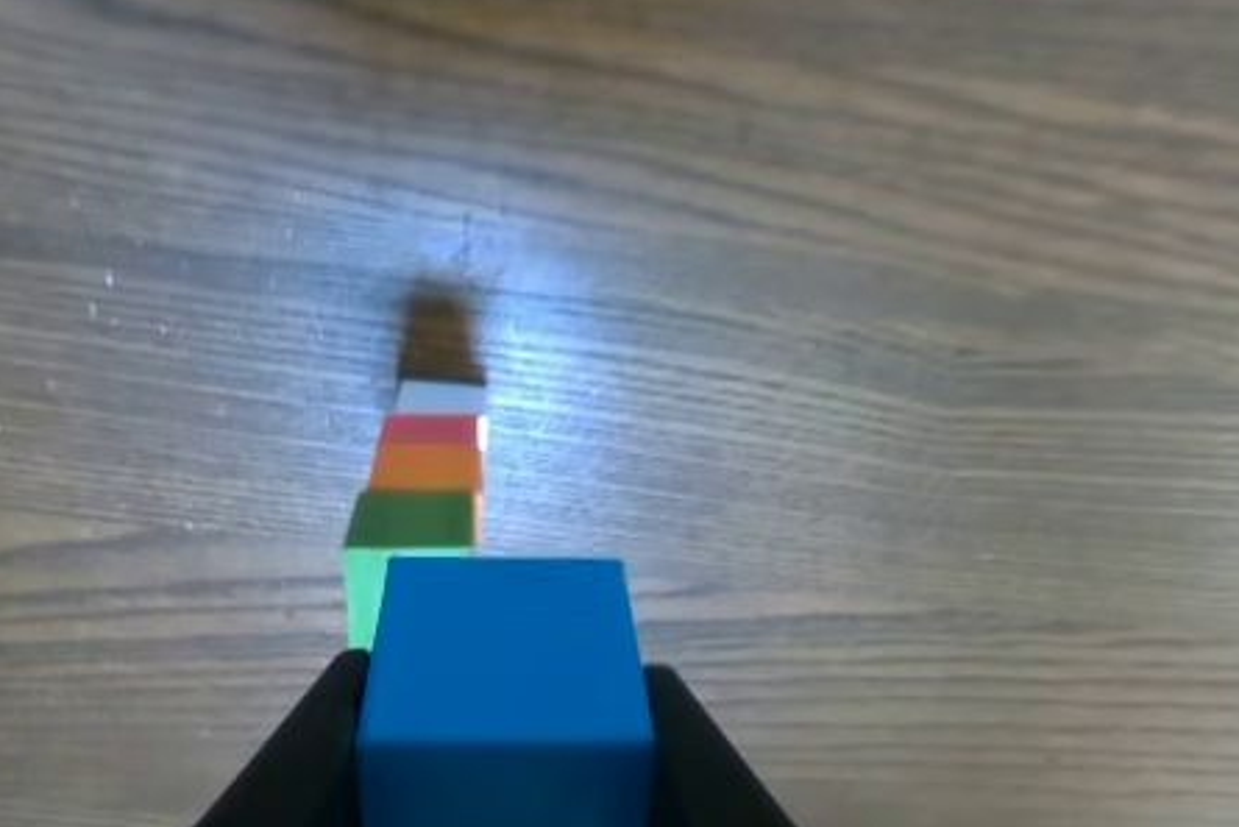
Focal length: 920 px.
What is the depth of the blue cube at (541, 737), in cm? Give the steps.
True size ≈ 2.5 cm
Endpoints: (357, 737), (652, 737)
Size in the image = 652 - 357 = 295 px
Depth = focal length × true size / size in the image = 920 × 2.5 / 295 = 7.8 cm
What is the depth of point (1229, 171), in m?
0.257
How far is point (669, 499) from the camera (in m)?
0.290
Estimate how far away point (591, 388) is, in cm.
27.5
